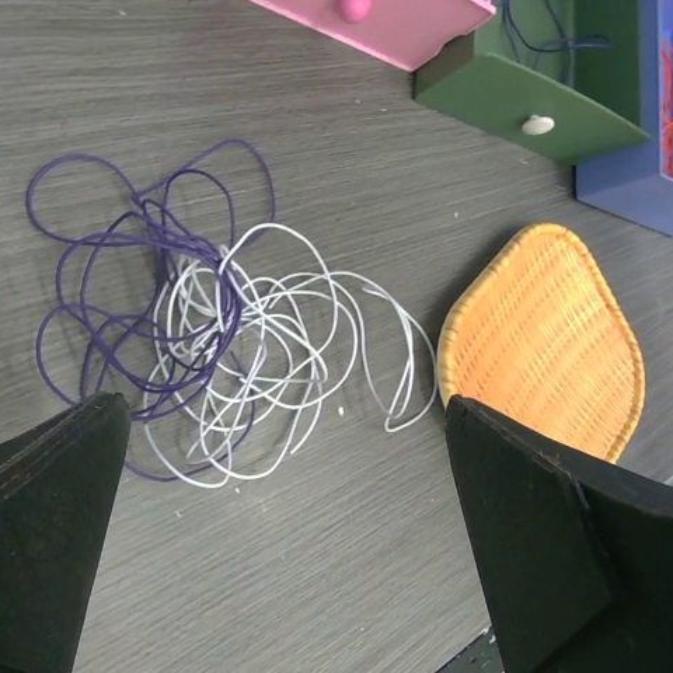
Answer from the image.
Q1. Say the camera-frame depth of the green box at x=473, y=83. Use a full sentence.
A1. The green box at x=473, y=83 is at a depth of 36.1 cm.

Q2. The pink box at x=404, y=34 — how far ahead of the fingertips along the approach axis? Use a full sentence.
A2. In the gripper's forward direction, the gap from the tips to the pink box at x=404, y=34 measures 29.1 cm.

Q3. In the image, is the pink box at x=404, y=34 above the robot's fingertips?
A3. Yes.

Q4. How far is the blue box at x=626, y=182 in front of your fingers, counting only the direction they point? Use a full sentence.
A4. The forward distance from the fingertips along the gripper's axis to the blue box at x=626, y=182 is 28.7 cm.

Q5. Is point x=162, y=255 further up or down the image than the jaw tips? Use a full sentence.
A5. Point x=162, y=255 is further up in the image.

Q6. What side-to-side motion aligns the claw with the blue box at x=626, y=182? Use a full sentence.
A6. The side-to-side move that centers the gripper on the blue box at x=626, y=182 is 26.5 cm right.

